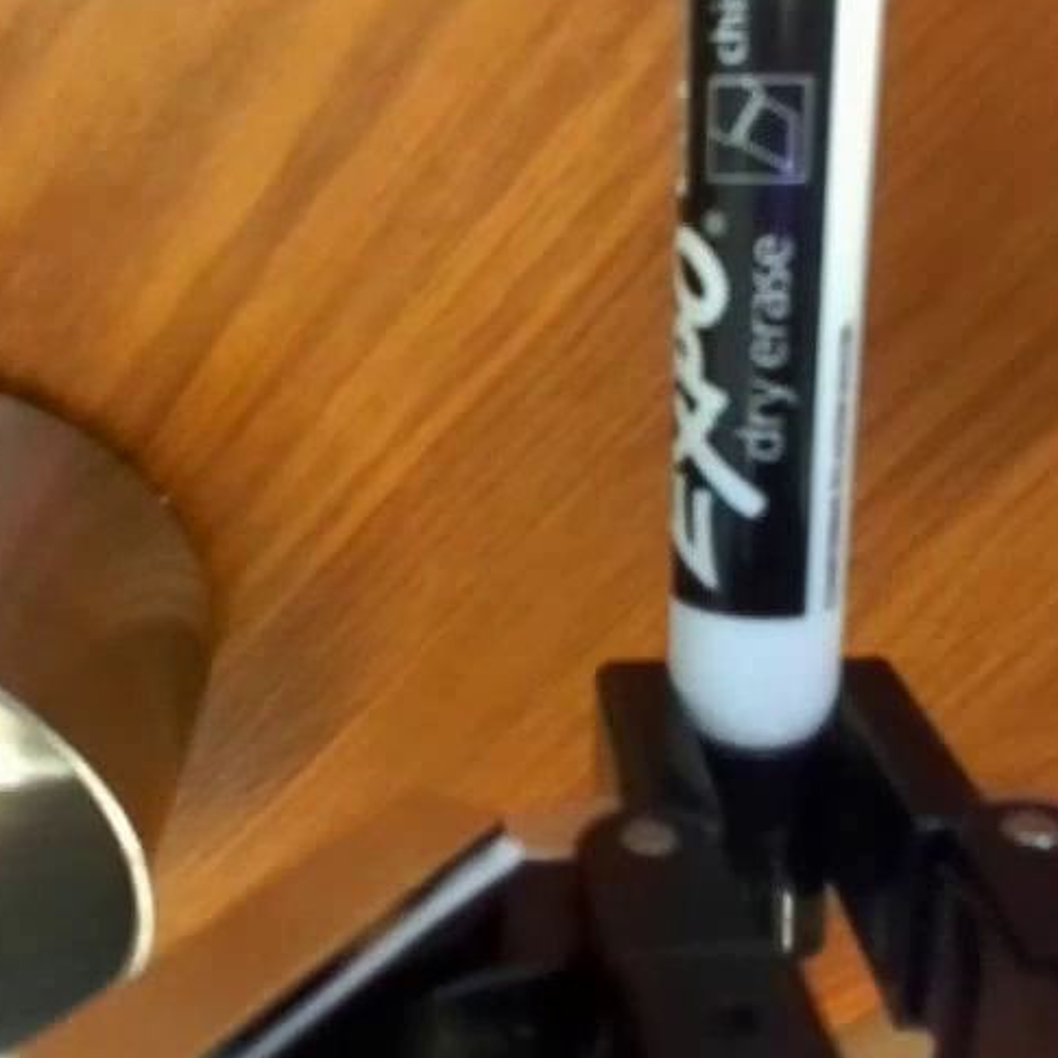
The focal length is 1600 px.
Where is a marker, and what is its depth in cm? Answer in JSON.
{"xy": [797, 354], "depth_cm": 14.0}
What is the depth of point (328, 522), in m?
0.268
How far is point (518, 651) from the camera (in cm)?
28.2
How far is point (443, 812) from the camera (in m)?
0.130
